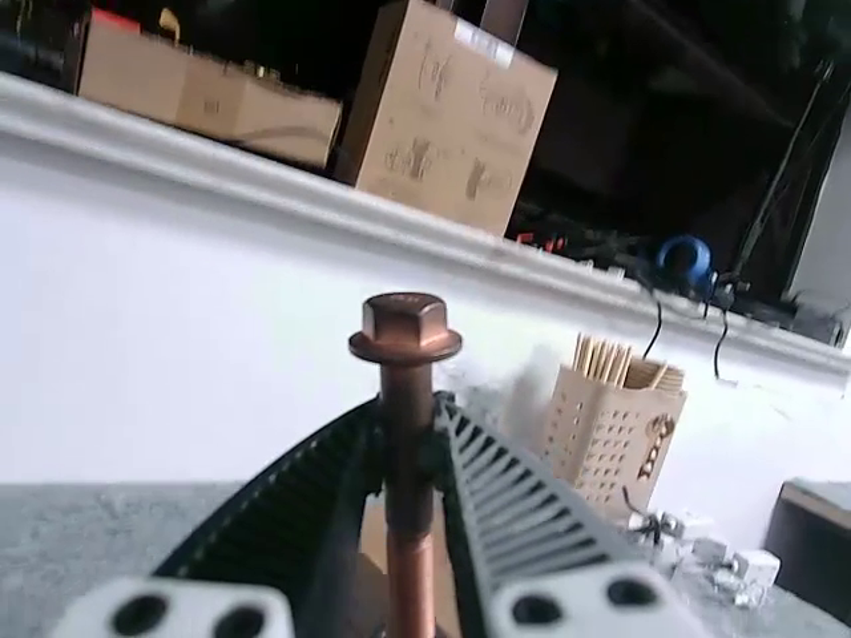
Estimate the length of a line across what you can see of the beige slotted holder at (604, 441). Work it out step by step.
True size ≈ 14.9 cm
Edge pixels: (548, 411), (667, 452)
Size in the image = √((667 - 548)² + (452 - 411)²) = 126 px
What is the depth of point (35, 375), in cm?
41.1
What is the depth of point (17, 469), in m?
0.418
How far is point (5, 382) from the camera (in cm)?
40.3
